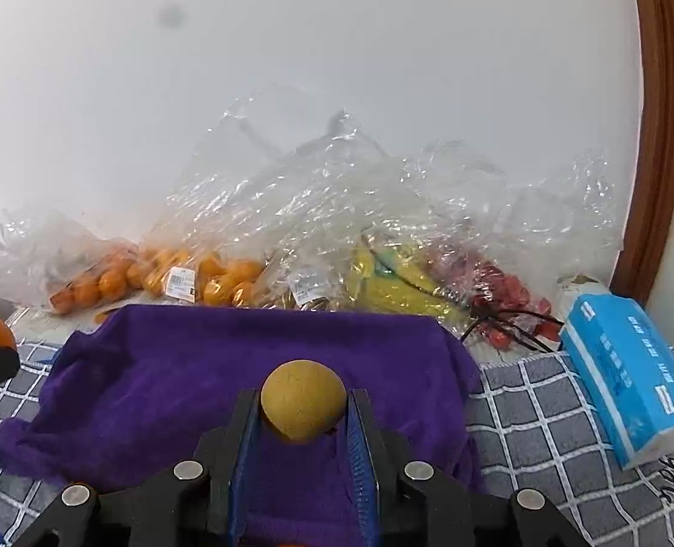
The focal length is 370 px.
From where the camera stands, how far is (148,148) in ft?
1.439

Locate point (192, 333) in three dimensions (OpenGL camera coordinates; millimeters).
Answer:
(-145, -60, -353)

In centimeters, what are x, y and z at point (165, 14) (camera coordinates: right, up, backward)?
(-20.5, 33.7, -35.4)

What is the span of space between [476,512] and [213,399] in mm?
272

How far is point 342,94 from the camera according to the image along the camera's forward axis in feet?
1.340

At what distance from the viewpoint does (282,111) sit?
1.375 feet

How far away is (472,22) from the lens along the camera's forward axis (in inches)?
13.97

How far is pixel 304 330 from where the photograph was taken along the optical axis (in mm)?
346

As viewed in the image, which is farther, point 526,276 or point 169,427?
point 526,276

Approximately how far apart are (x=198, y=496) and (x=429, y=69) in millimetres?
457

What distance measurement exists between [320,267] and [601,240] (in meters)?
0.425

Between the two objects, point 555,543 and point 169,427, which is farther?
point 169,427

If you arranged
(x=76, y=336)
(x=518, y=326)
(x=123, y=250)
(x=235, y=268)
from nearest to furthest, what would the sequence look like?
(x=76, y=336), (x=518, y=326), (x=235, y=268), (x=123, y=250)

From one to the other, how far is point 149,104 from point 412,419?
0.472 m

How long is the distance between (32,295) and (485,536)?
0.474 metres

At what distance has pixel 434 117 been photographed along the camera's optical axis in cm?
41.7

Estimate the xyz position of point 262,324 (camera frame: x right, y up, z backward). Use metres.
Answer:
(-0.071, -0.048, -0.350)

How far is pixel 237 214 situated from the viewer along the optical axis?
1.389ft

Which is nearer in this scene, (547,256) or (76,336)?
(76,336)

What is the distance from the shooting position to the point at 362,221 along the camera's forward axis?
0.392 meters

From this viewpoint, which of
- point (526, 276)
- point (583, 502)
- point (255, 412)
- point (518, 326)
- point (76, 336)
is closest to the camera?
point (255, 412)

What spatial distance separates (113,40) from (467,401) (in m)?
0.590

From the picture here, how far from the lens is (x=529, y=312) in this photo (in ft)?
1.147
